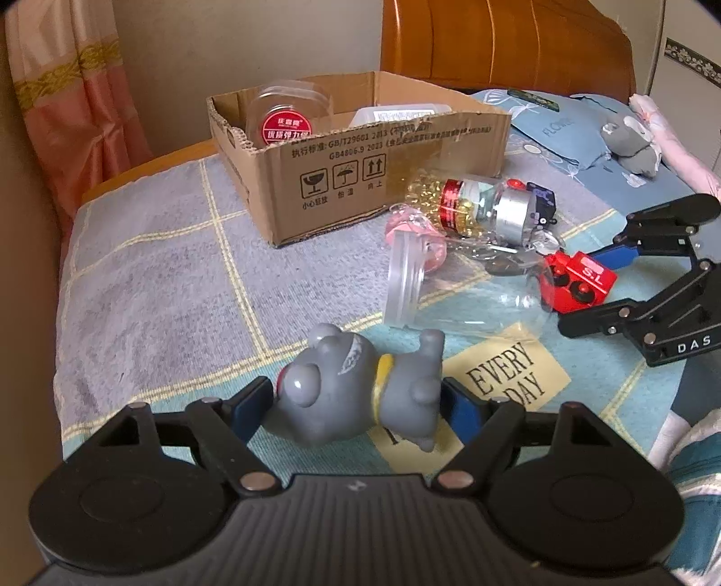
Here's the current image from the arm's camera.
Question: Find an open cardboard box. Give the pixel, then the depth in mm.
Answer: 361,180, 234 millimeters

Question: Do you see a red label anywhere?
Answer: yep

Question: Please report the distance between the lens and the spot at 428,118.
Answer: 223 millimeters

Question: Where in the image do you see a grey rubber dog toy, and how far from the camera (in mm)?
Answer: 361,392, 120 millimeters

